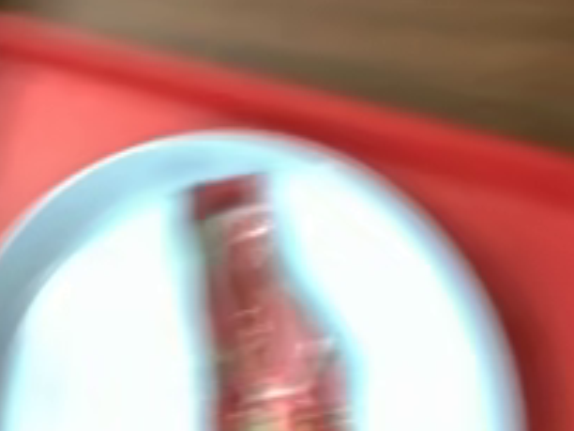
Operator: What is the distance between the camera and pixel (97,263)?
Robot: About 30.6 cm.
Operator: Distance, pixel (521,173) to pixel (353,426)?
Robot: About 9.1 cm.
Operator: Work out how far pixel (353,426) is from the camera's viewpoint.
Robot: About 28.0 cm.
Operator: Does the gap between the lens and pixel (448,63) exceed 68 cm? Return a boolean.
Robot: False
